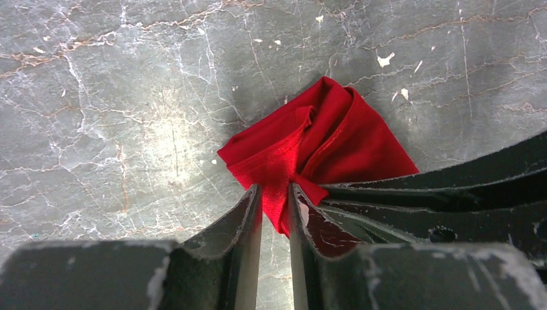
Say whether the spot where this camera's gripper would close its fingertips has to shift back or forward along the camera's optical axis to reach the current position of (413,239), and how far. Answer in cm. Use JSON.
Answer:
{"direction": "back", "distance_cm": 3.6}

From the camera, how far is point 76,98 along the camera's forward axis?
0.15 meters

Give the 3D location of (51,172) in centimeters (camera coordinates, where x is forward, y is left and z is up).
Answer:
(15.5, 12.7, -0.9)

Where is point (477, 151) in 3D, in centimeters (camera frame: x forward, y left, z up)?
(19.4, -14.0, 0.3)

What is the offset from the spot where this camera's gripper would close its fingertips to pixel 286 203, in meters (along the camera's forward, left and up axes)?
(0.011, -0.007, -0.009)

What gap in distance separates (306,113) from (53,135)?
137 millimetres

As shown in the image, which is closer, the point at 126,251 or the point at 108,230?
the point at 126,251

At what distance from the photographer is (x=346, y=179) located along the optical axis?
16.9cm

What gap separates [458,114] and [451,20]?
2.32 inches

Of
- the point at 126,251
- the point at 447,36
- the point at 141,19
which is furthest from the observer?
the point at 447,36

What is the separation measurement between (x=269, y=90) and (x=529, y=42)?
0.552 ft

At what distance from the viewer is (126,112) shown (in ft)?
0.50

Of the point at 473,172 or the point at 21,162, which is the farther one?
the point at 21,162

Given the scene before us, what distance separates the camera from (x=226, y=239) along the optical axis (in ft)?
0.26

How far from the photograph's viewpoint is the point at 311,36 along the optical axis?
154 mm

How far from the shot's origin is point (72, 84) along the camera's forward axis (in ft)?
0.47

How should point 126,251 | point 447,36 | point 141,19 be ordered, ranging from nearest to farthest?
point 126,251 < point 141,19 < point 447,36

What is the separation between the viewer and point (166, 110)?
6.08 inches

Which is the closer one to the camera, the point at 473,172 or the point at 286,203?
the point at 473,172

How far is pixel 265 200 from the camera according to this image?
0.16m

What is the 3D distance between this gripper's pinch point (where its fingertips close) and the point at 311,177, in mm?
29

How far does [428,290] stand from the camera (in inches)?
1.19

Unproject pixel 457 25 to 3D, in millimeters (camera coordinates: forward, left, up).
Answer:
(165, -107, 78)

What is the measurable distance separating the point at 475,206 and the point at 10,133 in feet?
0.75

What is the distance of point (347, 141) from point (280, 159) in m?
0.04

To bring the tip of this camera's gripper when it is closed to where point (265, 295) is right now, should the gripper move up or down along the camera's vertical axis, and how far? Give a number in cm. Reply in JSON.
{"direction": "down", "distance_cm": 8.4}

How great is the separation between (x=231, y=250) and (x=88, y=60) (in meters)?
0.13
